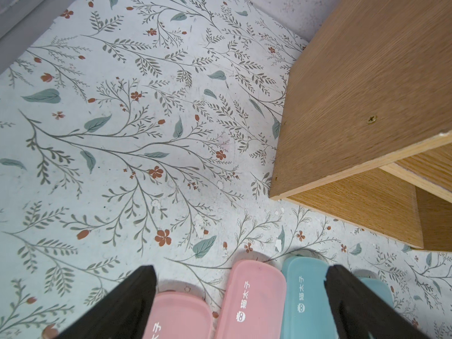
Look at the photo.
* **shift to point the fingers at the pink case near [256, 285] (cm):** 1.2 to the right, then 13.0 down
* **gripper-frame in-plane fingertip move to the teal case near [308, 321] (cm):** 7.7 to the right, then 17.6 down
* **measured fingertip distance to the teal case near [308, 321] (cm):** 20.3
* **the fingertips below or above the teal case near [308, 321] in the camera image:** above
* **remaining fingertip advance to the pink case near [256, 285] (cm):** 7.9
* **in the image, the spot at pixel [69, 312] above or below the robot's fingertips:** below
